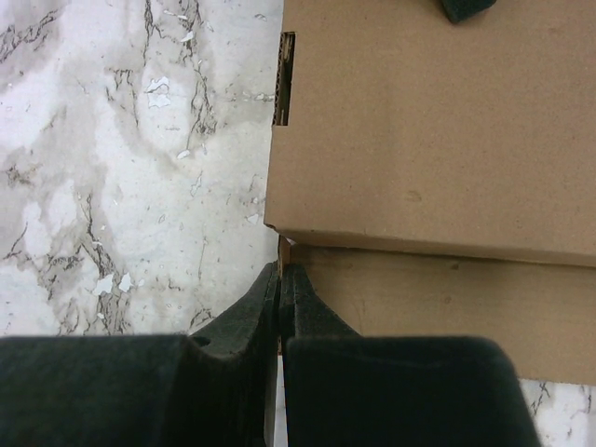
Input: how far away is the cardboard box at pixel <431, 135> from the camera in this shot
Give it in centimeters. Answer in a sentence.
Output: In this image, the depth of the cardboard box at pixel <431, 135> is roughly 10.8 centimetres.
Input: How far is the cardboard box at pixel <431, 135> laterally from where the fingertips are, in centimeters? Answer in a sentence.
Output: The sideways correction needed to align the end effector with the cardboard box at pixel <431, 135> is 4.6 centimetres right.
